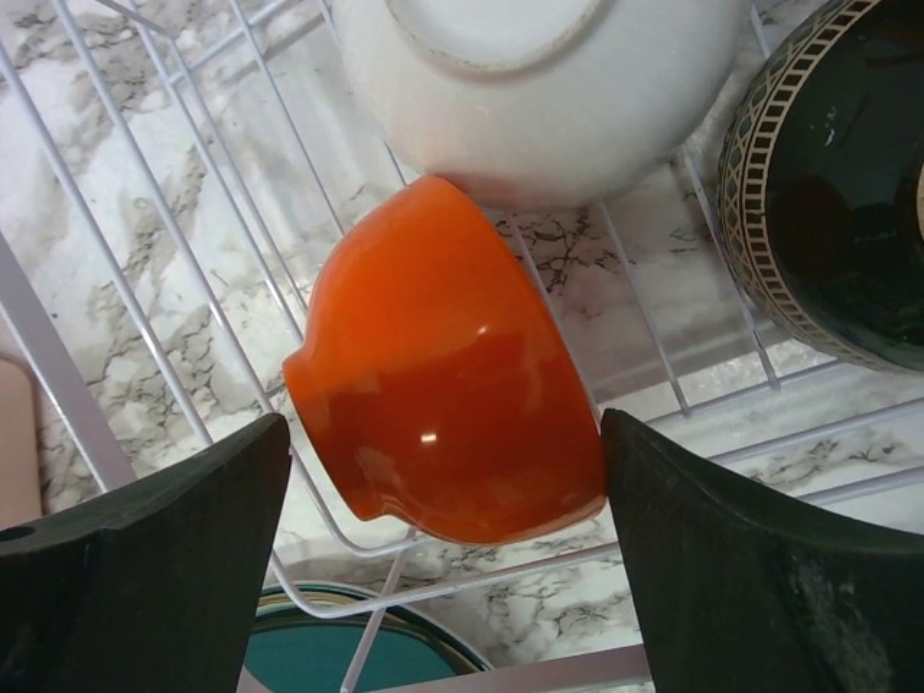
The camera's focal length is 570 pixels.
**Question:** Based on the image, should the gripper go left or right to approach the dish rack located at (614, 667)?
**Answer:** Right

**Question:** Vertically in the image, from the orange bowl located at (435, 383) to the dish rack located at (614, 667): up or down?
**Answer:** Down

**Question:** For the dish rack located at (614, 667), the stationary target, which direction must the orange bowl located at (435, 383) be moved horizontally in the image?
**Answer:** Right

